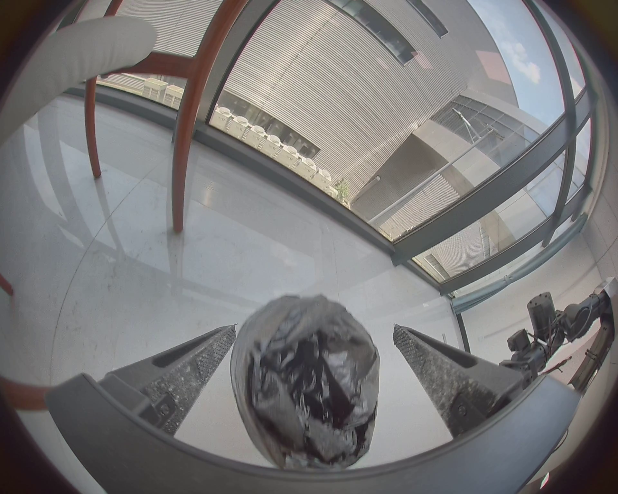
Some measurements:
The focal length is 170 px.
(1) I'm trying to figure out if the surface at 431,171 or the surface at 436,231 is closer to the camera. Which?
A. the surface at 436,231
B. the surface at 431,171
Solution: B. the surface at 431,171
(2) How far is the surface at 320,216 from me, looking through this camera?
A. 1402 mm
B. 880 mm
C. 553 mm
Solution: B. 880 mm
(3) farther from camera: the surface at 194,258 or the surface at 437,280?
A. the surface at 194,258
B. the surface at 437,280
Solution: B. the surface at 437,280
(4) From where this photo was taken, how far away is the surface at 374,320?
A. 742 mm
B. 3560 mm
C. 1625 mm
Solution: A. 742 mm
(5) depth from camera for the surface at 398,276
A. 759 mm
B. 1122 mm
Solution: B. 1122 mm
